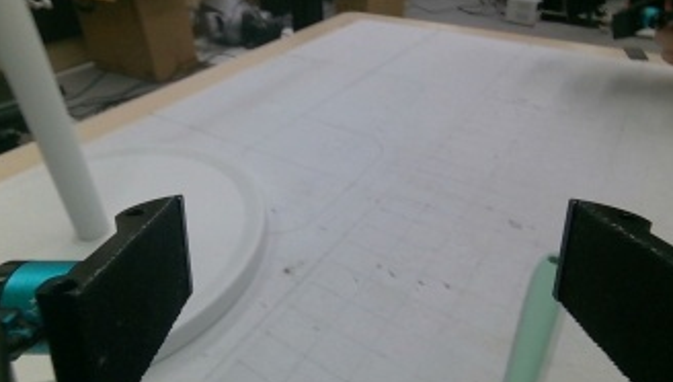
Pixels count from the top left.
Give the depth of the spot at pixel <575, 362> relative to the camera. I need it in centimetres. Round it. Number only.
20
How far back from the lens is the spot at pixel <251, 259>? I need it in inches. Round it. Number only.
10
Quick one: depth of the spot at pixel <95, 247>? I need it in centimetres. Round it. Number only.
25
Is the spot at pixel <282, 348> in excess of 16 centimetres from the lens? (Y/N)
Y.
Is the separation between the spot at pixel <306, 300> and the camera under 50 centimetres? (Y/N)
Y.
